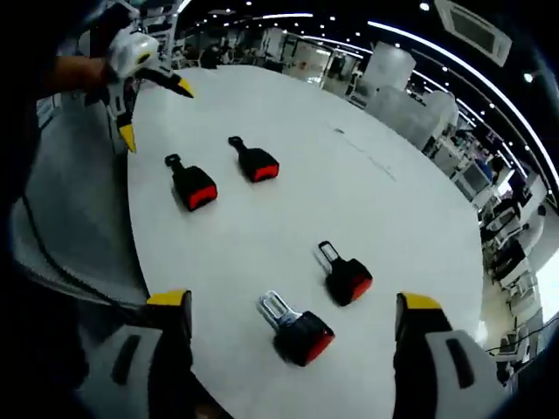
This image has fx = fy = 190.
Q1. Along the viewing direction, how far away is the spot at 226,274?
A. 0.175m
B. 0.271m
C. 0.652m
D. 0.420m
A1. A

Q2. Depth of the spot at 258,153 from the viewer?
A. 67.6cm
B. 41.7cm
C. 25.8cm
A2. C

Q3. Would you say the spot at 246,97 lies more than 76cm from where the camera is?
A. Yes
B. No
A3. B

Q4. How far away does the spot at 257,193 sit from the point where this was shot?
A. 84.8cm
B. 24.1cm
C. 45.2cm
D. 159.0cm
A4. B

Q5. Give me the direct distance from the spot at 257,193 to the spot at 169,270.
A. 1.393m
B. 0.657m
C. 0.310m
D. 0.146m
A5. D

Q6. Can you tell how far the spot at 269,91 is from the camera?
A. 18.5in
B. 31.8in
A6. A

